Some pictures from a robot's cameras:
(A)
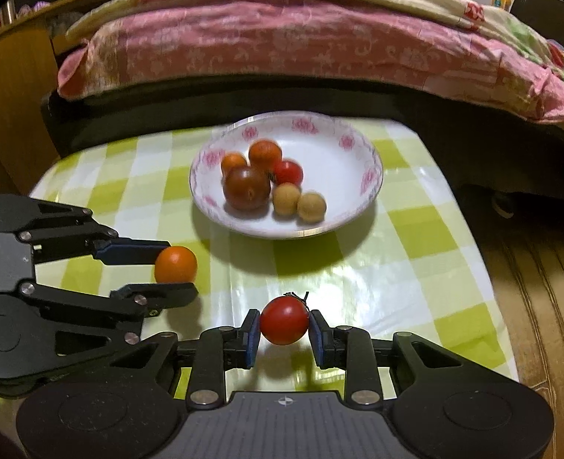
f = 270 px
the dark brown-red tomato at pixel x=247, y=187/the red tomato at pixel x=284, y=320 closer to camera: red tomato
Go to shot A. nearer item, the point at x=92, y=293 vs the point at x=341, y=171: point at x=92, y=293
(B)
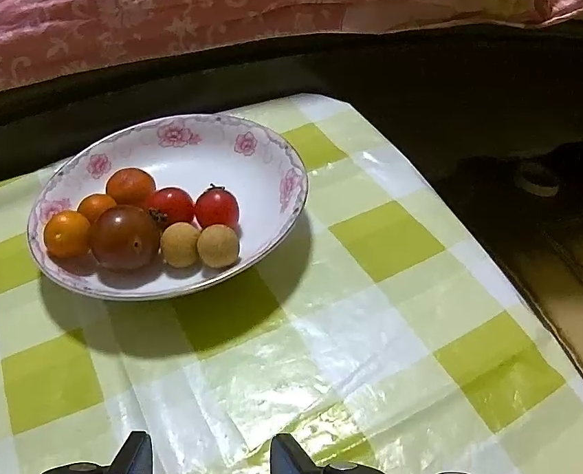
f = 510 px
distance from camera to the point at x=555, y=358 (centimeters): 25
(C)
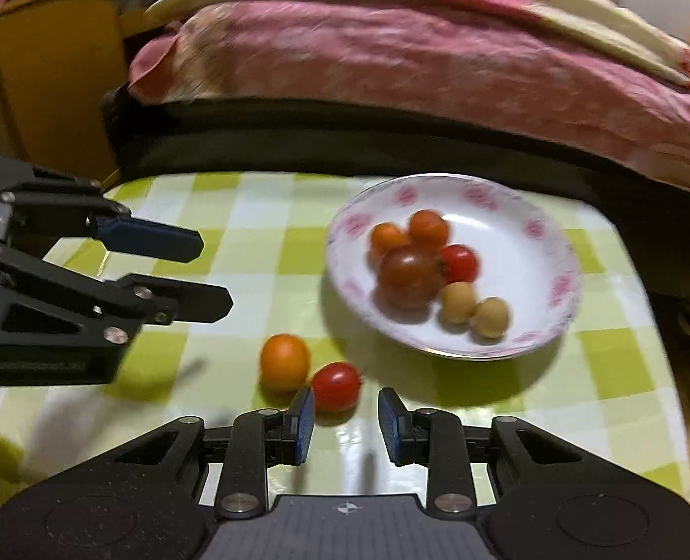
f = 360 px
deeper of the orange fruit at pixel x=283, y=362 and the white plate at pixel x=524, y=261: white plate
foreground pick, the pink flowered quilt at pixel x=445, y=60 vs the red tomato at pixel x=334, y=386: red tomato
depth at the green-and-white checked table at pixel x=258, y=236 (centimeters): 30
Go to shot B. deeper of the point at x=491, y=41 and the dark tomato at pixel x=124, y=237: point at x=491, y=41
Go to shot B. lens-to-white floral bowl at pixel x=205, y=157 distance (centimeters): 38
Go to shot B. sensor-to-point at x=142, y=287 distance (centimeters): 29
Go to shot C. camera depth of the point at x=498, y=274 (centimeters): 25
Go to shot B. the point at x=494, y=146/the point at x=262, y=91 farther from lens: point at x=494, y=146
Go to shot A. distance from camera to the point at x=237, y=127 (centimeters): 30
